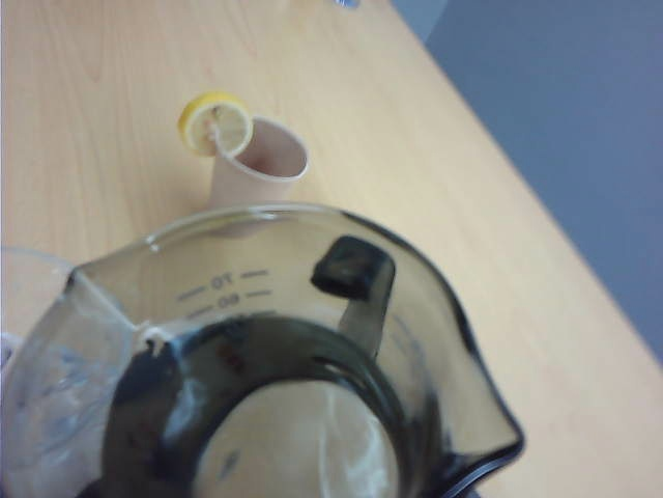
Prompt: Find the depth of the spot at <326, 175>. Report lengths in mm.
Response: 538 mm

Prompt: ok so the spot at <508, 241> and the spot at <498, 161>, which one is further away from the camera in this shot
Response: The spot at <498, 161>

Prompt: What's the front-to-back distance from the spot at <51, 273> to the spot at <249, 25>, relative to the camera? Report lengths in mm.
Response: 344 mm

